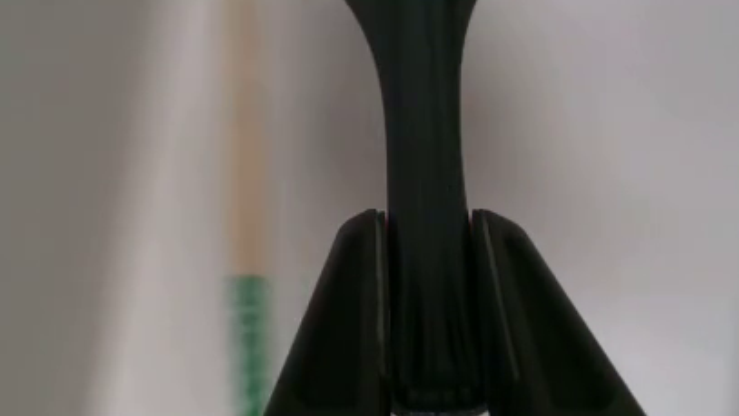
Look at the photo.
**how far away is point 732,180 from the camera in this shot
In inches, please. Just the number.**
9.9

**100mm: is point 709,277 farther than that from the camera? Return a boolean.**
true

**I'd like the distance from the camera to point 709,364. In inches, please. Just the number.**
10.2

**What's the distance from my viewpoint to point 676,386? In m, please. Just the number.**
0.258

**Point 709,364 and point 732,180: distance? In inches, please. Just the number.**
3.2

